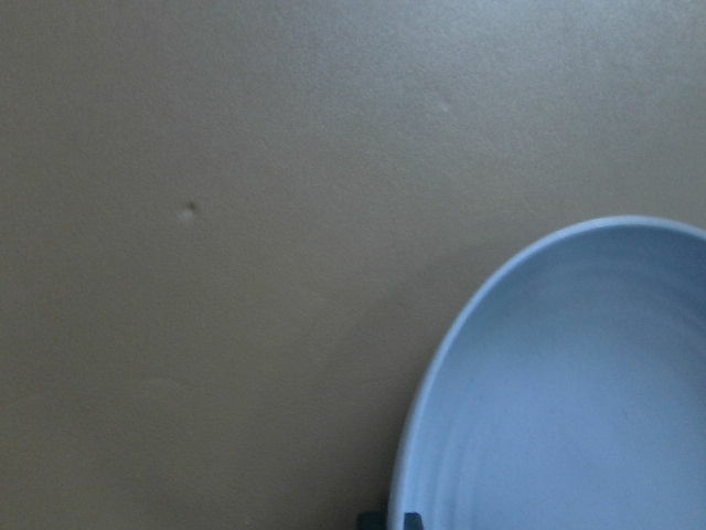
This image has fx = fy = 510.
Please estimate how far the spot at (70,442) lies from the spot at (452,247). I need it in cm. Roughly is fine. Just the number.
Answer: 13
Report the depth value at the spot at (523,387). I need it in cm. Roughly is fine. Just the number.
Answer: 18
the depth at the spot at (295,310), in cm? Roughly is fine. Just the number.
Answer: 16
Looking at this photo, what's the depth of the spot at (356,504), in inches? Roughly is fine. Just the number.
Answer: 6
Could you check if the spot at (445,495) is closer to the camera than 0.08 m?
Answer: No.
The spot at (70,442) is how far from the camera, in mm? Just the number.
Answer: 131
